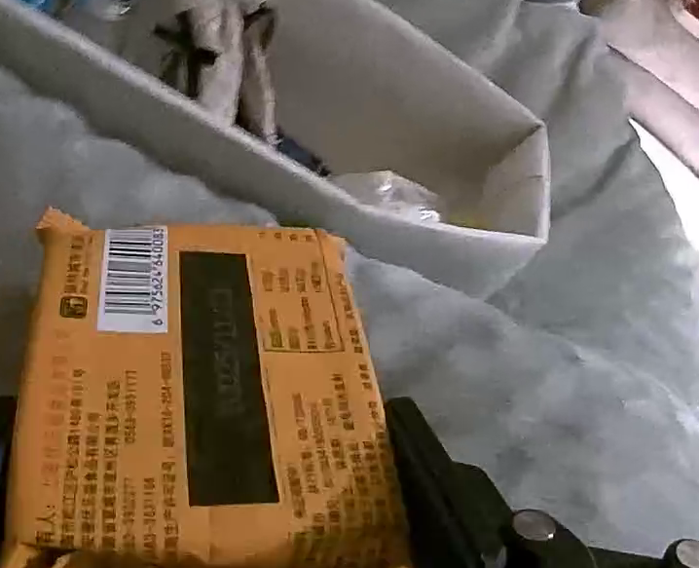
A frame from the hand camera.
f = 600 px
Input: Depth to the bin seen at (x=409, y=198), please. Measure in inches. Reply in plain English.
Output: Roughly 11 in.
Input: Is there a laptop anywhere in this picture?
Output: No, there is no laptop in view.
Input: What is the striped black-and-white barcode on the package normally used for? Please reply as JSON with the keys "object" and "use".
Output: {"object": "barcode", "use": "being scanned to identify a product"}
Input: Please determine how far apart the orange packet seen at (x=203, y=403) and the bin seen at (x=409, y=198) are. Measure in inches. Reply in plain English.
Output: They're about 8 in apart.
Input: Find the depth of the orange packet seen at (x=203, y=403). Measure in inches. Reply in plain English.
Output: Roughly 4 in from the viewpoint.
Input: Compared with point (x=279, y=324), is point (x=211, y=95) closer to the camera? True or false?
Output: False
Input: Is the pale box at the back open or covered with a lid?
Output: The pale box is open at the top.
